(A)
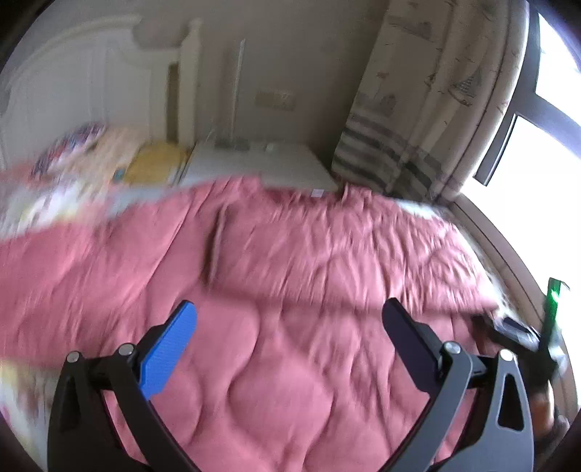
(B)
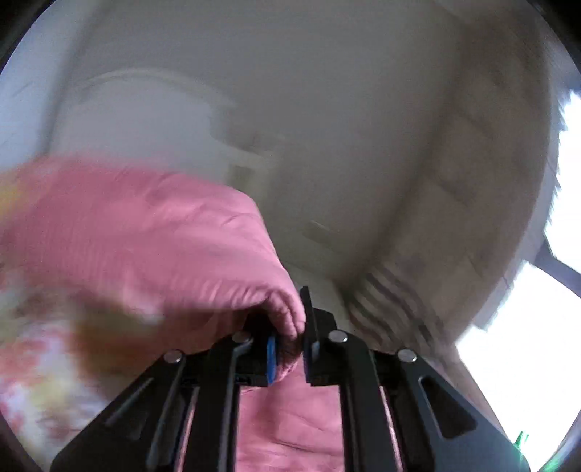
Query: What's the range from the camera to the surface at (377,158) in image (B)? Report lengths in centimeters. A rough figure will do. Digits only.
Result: 100
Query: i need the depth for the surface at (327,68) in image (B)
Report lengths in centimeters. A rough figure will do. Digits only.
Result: 85
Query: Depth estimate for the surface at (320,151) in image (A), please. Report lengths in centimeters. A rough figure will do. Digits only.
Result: 110
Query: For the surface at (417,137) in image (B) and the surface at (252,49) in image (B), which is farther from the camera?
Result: surface at (417,137) in image (B)
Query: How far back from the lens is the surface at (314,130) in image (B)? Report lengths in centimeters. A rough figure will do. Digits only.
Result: 96
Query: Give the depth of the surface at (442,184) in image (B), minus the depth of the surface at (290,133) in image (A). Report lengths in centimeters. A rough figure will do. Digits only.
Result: -22
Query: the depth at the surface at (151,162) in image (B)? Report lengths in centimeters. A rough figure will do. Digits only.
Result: 94
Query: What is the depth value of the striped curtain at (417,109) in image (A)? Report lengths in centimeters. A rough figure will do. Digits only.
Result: 55
